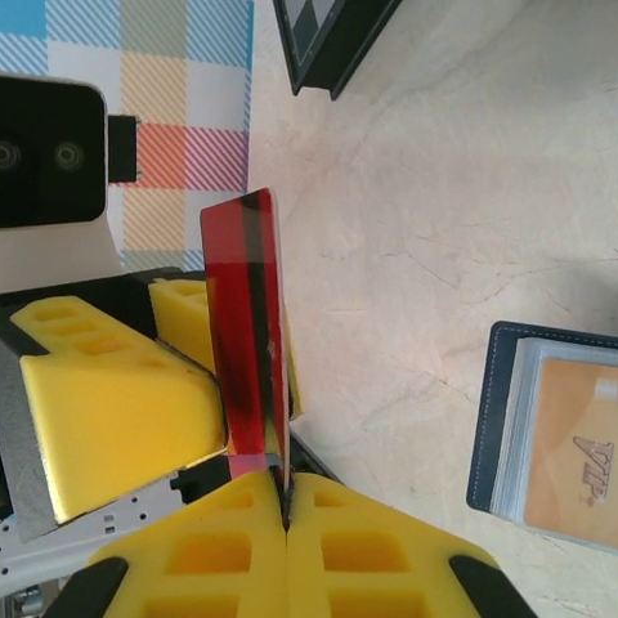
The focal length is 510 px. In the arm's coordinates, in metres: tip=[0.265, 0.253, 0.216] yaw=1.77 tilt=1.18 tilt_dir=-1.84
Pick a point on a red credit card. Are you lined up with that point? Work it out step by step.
Red credit card: pixel (240, 228)
Where the gripper would land if lowered straight down: right of the image
Error right in the image ≈ 0.001 m
Error up in the image ≈ 0.050 m
Image right, in the arm's axes = (cos(yaw), sin(yaw)) = (cos(1.77), sin(1.77)) = (-0.198, 0.980)
Image up, in the arm's axes = (-sin(yaw), cos(yaw)) = (-0.980, -0.198)
Move = error right * image right + error up * image up = 0.001 * (-0.198, 0.980) + 0.050 * (-0.980, -0.198) = (-0.049, -0.009) m
Target = tip + move = (0.265, 0.253) + (-0.049, -0.009) = (0.216, 0.244) m
Distance to move = sqrt((-0.049)^2 + (-0.009)^2) = 0.050 m
Lined up (within 0.02 m)? 0.050 >= 0.02, so no
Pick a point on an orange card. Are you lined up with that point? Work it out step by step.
Orange card: pixel (609, 421)
Where the gripper would land if lowered straight down: right of the image
Error right in the image ≈ -0.059 m
Error up in the image ≈ -0.019 m
Image right, in the arm's axes = (cos(yaw), sin(yaw)) = (cos(1.77), sin(1.77)) = (-0.198, 0.980)
Image up, in the arm's axes = (-sin(yaw), cos(yaw)) = (-0.980, -0.198)
Move = error right * image right + error up * image up = -0.059 * (-0.198, 0.980) + (-0.019) * (-0.980, -0.198) = (0.030, -0.054) m
Target = tip + move = (0.265, 0.253) + (0.030, -0.054) = (0.295, 0.199) m
Distance to move = sqrt(0.030^2 + (-0.054)^2) = 0.062 m
Lined up (within 0.02 m)? 0.062 >= 0.02, so no
